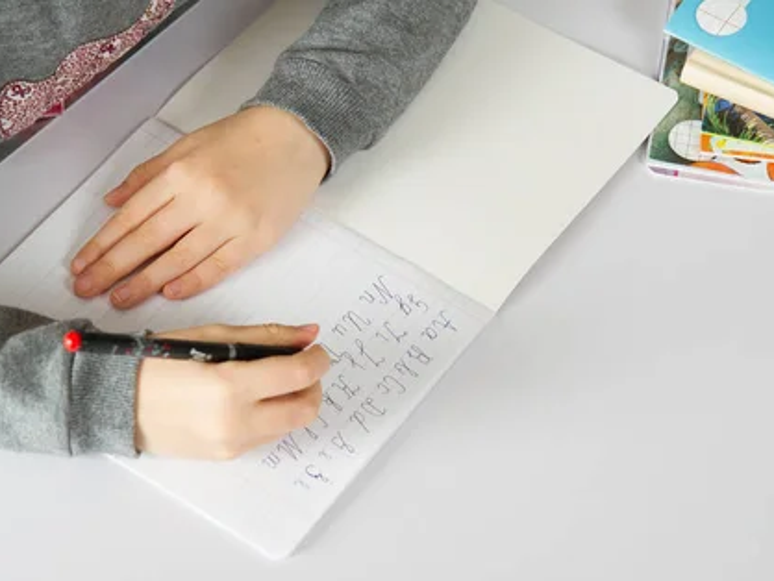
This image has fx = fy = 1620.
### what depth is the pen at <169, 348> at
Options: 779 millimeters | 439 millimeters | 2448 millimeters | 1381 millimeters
779 millimeters

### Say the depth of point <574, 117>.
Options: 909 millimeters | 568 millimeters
909 millimeters

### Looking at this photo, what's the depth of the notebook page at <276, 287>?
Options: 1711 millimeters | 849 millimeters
849 millimeters

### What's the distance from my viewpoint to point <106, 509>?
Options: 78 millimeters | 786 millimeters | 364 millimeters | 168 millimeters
786 millimeters

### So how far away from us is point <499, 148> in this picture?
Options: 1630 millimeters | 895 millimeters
895 millimeters

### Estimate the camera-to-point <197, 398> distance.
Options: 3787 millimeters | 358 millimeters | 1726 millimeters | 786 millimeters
786 millimeters

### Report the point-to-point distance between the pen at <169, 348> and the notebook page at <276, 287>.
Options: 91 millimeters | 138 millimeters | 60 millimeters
91 millimeters

